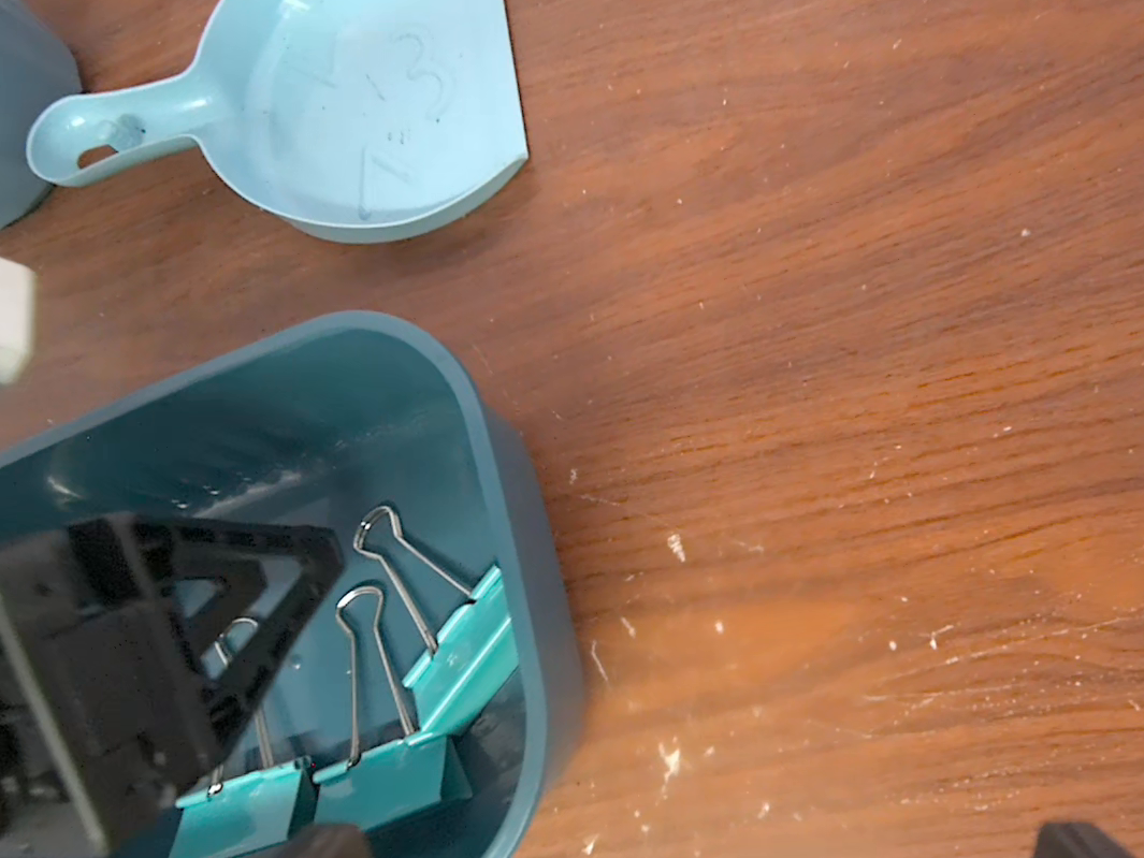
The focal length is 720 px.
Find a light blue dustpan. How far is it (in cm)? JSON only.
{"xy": [346, 100], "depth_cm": 32.2}
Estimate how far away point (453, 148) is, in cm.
30.8
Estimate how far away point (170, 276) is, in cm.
33.4
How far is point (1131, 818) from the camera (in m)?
0.22
